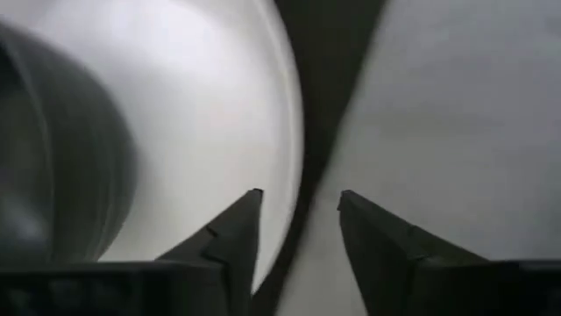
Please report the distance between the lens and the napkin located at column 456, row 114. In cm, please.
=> Its depth is about 12.4 centimetres.
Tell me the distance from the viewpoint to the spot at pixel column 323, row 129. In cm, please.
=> The camera is 14.7 centimetres from the spot at pixel column 323, row 129.
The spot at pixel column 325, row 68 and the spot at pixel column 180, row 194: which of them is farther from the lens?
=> I'd go with the spot at pixel column 180, row 194.
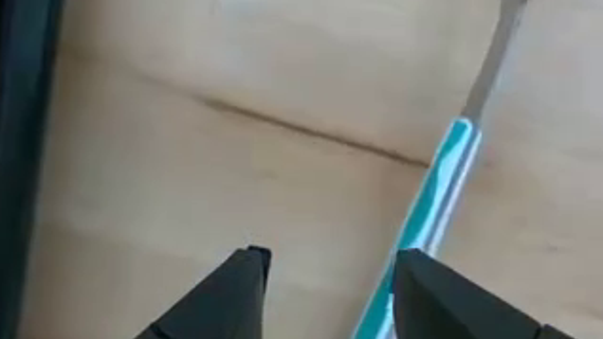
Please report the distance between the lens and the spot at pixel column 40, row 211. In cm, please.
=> Its depth is about 15.1 centimetres.
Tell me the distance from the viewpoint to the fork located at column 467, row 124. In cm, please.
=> The camera is 14.3 centimetres from the fork located at column 467, row 124.
